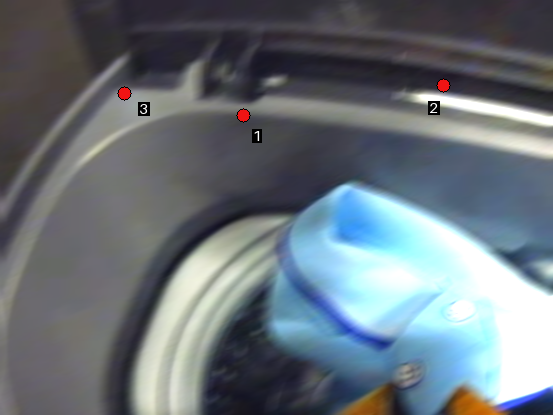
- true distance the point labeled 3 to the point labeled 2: 149mm
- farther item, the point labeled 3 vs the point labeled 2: The point labeled 3
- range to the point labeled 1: 171mm
